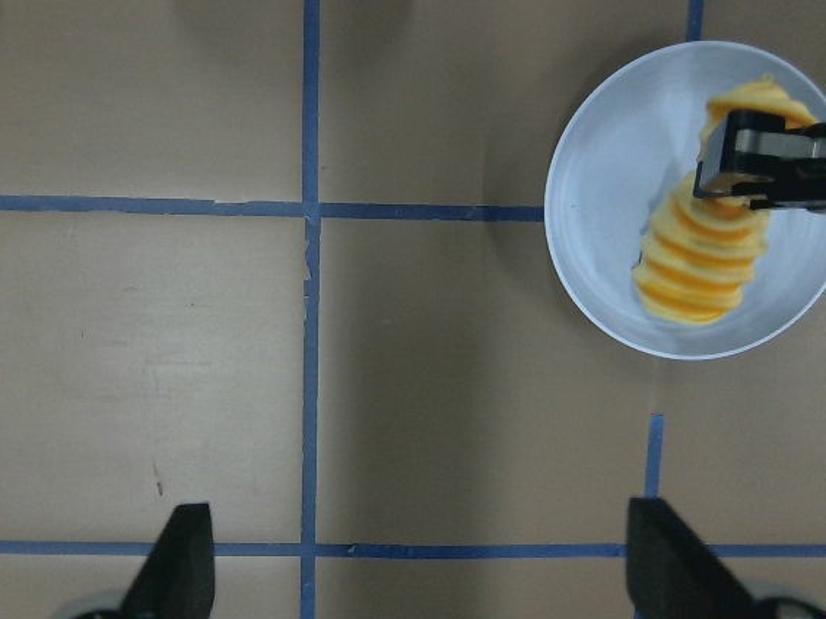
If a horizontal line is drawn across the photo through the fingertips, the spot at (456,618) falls below it.
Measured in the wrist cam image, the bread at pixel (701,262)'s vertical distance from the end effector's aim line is 3 centimetres up.
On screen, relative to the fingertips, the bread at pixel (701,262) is higher.
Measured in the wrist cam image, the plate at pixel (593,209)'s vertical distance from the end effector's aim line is 7 centimetres up.
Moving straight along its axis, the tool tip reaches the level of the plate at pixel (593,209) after 30 centimetres.
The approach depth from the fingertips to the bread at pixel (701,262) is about 26 centimetres.
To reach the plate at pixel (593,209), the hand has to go right.
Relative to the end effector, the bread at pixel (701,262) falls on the right.
